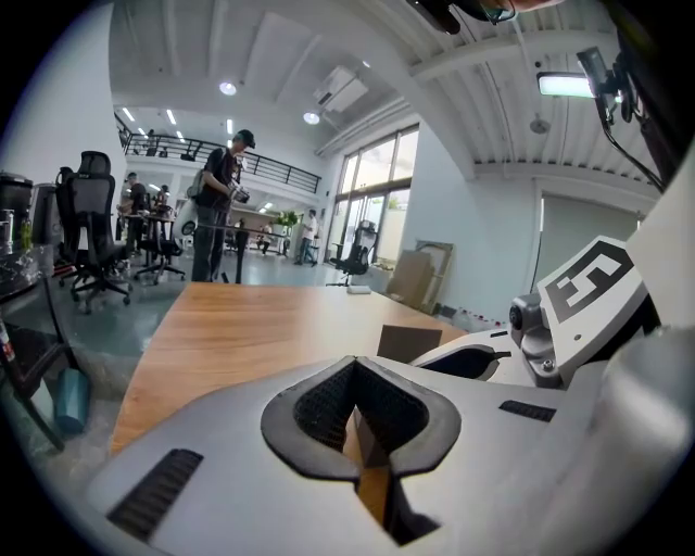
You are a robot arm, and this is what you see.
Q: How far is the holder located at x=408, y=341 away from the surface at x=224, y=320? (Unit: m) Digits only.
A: 0.44
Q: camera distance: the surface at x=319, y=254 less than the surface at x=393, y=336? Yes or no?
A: No
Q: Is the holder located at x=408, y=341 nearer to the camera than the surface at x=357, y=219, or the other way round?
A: holder located at x=408, y=341
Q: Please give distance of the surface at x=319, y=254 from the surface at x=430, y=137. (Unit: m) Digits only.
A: 4.49
